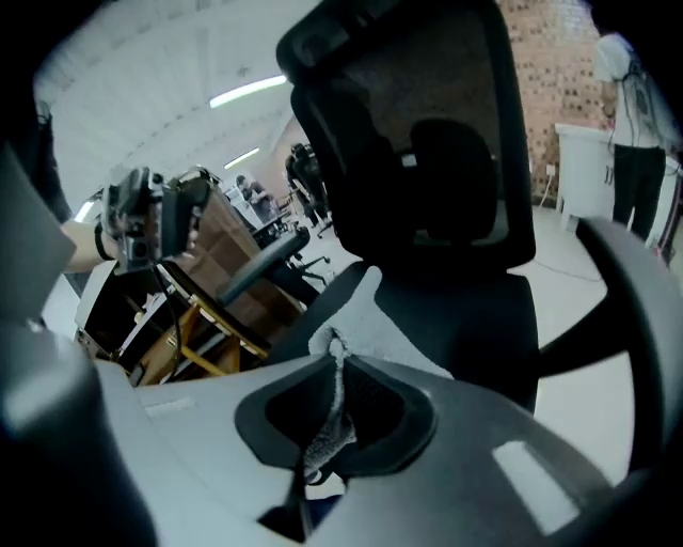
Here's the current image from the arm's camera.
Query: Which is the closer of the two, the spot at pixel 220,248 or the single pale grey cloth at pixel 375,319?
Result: The single pale grey cloth at pixel 375,319.
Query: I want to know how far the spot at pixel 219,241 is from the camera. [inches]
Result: ~20.3in.
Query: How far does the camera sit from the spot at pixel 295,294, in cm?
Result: ~42.8cm.
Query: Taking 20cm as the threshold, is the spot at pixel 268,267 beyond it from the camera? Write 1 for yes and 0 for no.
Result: 1
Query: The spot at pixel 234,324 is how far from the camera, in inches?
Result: ~23.1in.
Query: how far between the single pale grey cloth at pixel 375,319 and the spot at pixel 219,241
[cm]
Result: ~64.9cm.
